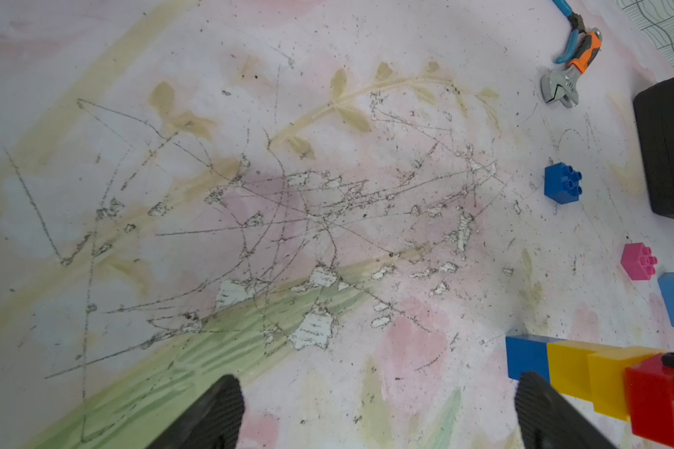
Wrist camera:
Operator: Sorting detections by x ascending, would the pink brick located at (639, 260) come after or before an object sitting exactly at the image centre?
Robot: after
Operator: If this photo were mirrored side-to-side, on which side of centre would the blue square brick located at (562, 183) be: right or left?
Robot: left
